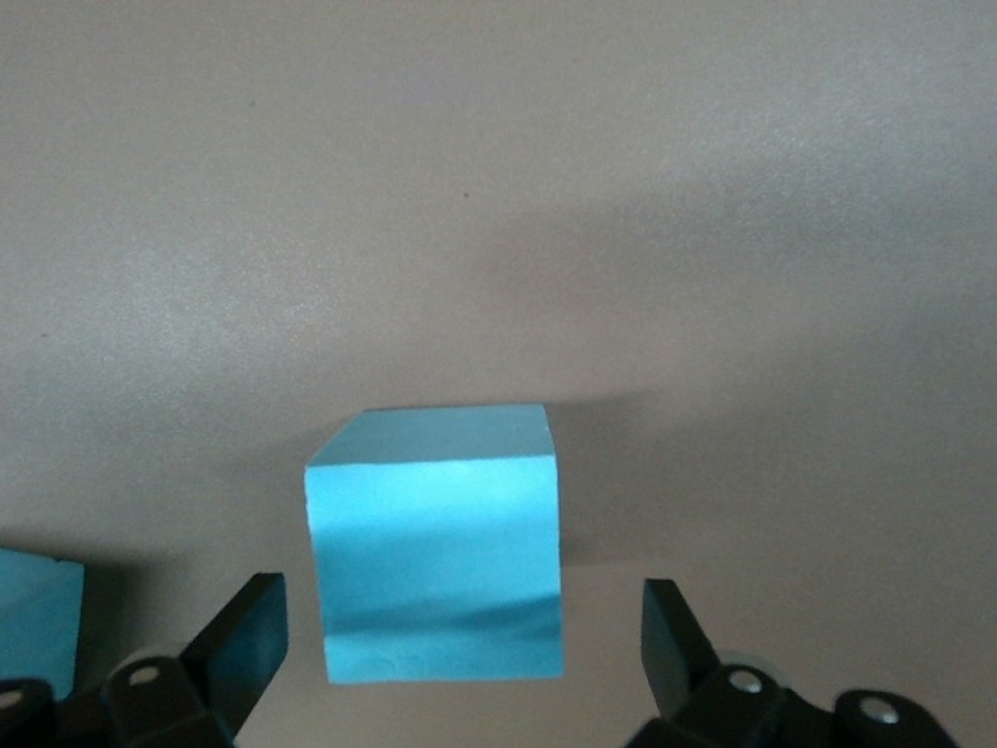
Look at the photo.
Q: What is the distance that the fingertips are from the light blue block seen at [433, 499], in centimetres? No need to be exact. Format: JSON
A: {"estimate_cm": 4}
